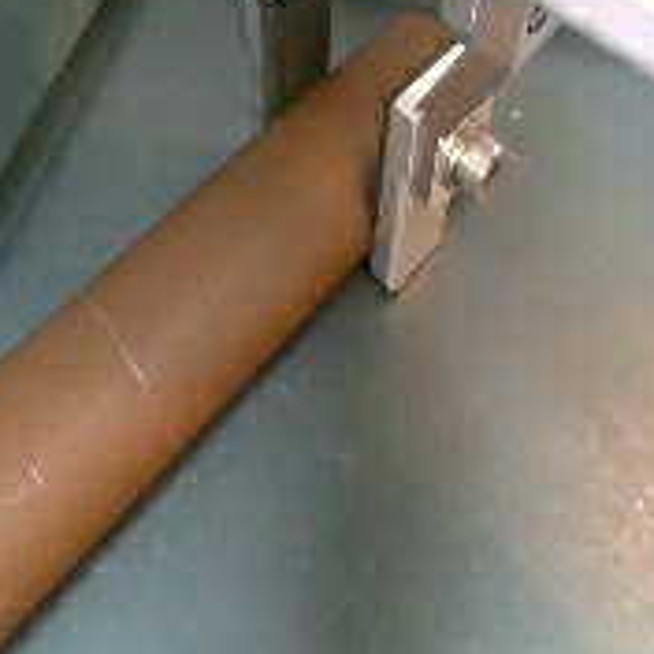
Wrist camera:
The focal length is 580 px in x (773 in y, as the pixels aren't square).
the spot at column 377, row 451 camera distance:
124mm
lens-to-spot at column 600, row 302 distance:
140mm
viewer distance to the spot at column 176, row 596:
111mm
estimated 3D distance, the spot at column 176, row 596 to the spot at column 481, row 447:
66mm
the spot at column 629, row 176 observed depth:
158mm
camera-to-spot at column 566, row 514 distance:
118mm
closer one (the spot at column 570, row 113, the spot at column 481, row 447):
The spot at column 481, row 447
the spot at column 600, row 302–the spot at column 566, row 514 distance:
43mm
